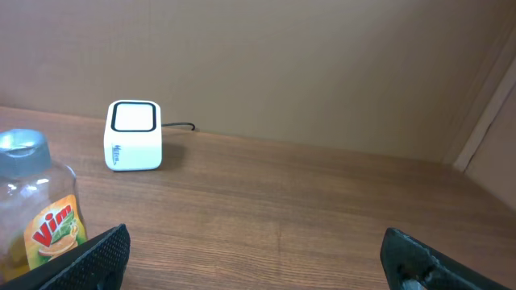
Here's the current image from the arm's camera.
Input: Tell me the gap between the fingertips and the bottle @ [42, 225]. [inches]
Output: 8 inches.
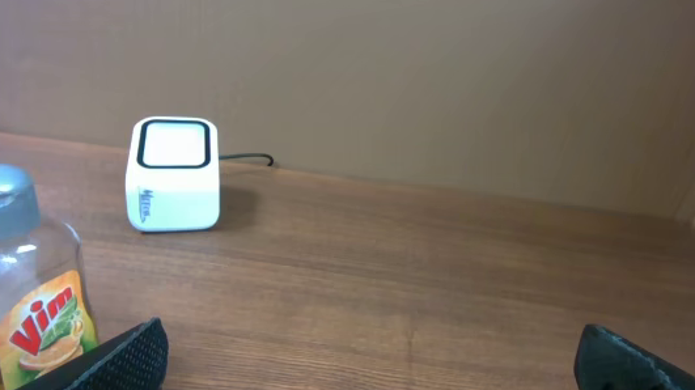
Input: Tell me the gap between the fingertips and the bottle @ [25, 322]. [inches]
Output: 8 inches.
